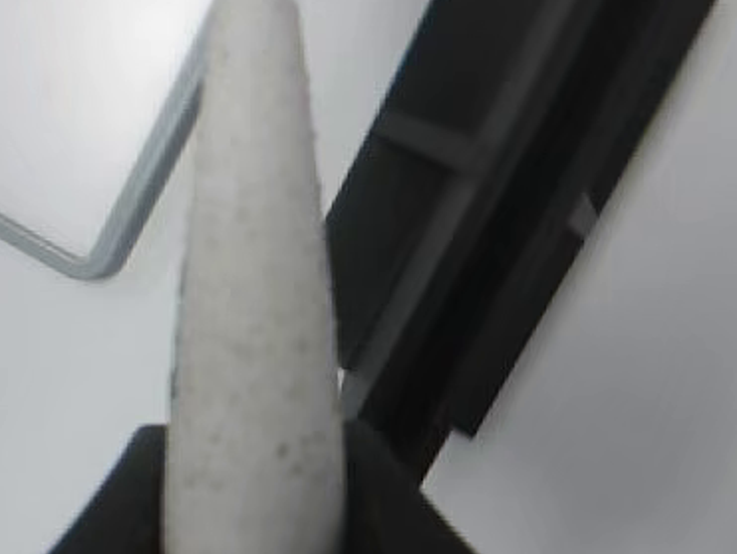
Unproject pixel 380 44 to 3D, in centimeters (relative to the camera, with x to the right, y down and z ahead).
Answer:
(0.4, -7.5, 32.1)

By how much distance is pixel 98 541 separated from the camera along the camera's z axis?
8.7cm

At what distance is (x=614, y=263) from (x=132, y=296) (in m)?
0.16

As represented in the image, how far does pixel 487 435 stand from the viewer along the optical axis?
0.34 metres

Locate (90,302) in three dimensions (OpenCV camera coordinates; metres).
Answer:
(-0.098, 0.009, 0.337)

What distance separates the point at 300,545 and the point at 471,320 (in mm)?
122

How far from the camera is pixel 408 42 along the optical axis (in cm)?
32.0

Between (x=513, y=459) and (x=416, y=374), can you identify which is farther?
(x=513, y=459)

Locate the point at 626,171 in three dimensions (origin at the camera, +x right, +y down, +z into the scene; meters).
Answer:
(0.082, -0.034, 0.324)

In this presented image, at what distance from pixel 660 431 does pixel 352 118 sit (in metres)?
0.15

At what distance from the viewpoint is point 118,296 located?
0.34 metres

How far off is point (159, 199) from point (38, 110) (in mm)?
50

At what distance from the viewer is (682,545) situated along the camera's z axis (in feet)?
1.12

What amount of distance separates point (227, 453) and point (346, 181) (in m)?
0.24

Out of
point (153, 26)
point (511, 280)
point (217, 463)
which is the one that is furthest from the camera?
point (153, 26)

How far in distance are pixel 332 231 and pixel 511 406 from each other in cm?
8.5

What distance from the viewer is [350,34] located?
12.61 inches

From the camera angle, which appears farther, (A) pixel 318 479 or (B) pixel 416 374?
(B) pixel 416 374

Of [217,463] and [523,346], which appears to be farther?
[523,346]

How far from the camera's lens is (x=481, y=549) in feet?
1.13

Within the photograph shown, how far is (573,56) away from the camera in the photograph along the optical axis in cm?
19.7

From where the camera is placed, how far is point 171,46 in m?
0.32

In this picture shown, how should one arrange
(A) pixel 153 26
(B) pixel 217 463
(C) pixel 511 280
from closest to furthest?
(B) pixel 217 463 → (C) pixel 511 280 → (A) pixel 153 26
